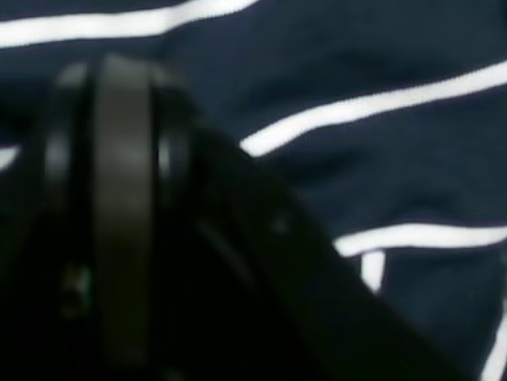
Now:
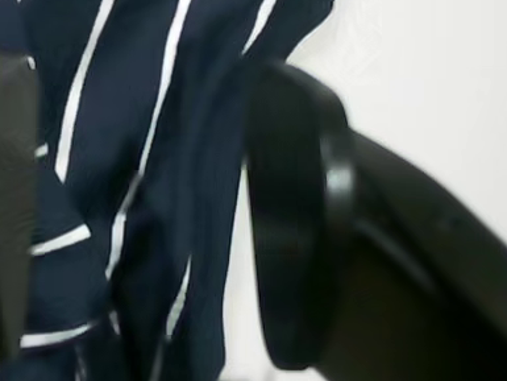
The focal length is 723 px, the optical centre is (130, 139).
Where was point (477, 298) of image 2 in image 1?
on the gripper
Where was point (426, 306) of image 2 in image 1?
on the gripper
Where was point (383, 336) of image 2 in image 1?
on the gripper
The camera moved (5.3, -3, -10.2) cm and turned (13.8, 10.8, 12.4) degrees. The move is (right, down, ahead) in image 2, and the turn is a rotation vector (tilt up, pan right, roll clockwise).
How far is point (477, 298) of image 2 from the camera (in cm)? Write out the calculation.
In image 1: it moves with the camera, so can't triangulate
Depth ≈ 6.5 cm
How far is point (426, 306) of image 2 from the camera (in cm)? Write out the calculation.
In image 1: it moves with the camera, so can't triangulate
Depth ≈ 7.2 cm
